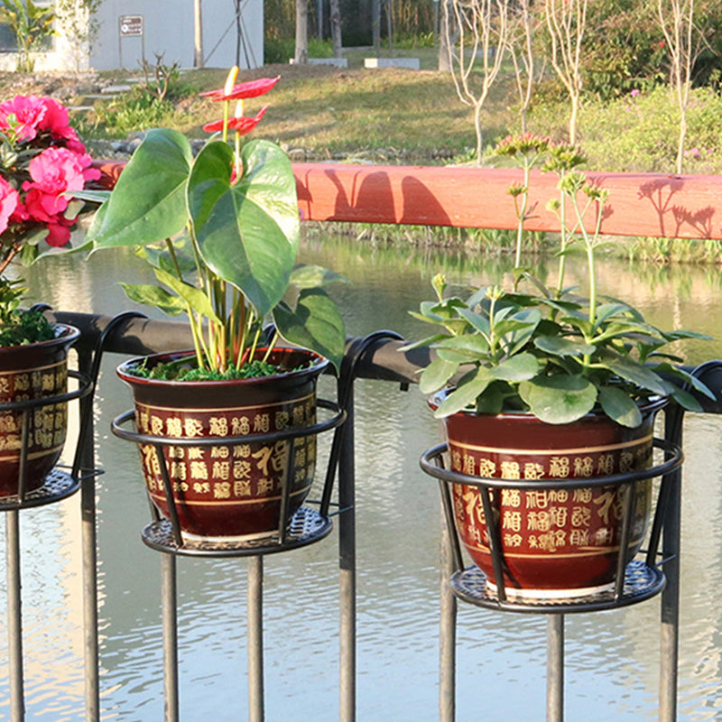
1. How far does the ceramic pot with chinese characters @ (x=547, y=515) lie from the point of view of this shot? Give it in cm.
150.6 cm.
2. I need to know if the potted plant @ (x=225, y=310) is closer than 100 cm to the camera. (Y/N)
N.
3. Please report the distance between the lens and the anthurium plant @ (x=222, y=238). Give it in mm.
1560 mm.
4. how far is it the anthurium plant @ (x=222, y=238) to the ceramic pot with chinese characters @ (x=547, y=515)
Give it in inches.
14.3 in.
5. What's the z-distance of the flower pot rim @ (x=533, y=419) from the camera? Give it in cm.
148.4 cm.
